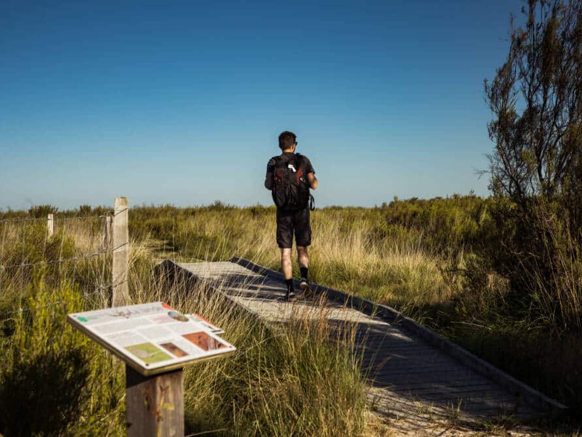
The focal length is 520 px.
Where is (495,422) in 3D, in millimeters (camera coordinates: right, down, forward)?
(1537, 1534, 3970)

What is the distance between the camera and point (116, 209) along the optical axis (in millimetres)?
4937

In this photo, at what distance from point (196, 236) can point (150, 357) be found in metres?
14.4

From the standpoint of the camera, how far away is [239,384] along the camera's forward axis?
4.46m

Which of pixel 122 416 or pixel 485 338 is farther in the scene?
pixel 485 338

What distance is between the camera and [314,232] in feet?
47.1

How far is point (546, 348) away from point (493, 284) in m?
1.74

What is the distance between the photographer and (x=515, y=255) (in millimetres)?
6496

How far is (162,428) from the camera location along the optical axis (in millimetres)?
2234

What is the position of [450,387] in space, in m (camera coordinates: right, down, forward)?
(1.41, 1.50, 4.69)

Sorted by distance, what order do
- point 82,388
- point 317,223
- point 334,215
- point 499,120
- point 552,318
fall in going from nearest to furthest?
point 82,388, point 552,318, point 499,120, point 317,223, point 334,215

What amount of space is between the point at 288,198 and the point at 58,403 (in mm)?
4526

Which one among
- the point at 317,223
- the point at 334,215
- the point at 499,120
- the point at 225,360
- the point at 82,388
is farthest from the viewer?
the point at 334,215

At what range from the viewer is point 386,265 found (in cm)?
1050

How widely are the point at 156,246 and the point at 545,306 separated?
12.3m

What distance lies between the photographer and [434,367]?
516cm

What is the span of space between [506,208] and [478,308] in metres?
1.32

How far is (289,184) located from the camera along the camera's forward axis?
23.2 feet

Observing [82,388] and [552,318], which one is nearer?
[82,388]

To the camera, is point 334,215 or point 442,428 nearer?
point 442,428

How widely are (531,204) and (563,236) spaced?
0.65m

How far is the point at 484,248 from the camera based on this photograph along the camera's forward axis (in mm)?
6877

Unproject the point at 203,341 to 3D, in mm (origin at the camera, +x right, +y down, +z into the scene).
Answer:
(-368, 513, 2188)
